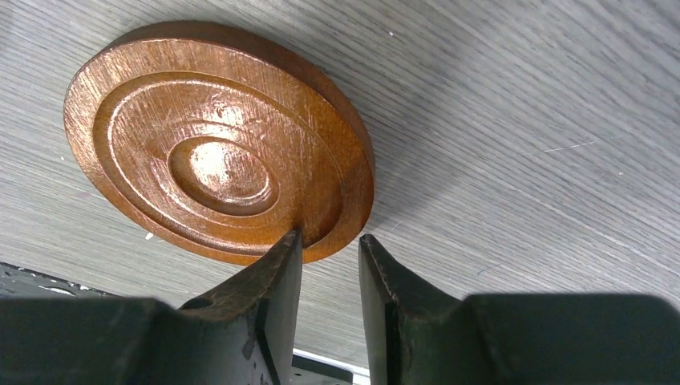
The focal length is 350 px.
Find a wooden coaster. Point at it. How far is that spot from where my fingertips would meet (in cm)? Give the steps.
Where the fingertips would meet: pixel (328, 239), depth ≈ 14.9 cm
Wooden coaster: pixel (218, 135), depth ≈ 11.4 cm
Forward = object depth - fingertip depth = 11.4 - 14.9 = -3.5 cm
Right of the fingertips ≈ -3.6 cm
Down from the fingertips ≈ -3.8 cm
Straight-line distance = √(forward² + right² + down²) = √((-3.5)² + (-3.6)² + (-3.8)²) = 6.3 cm
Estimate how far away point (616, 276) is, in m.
0.161
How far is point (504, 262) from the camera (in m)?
0.163
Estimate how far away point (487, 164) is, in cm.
12.1
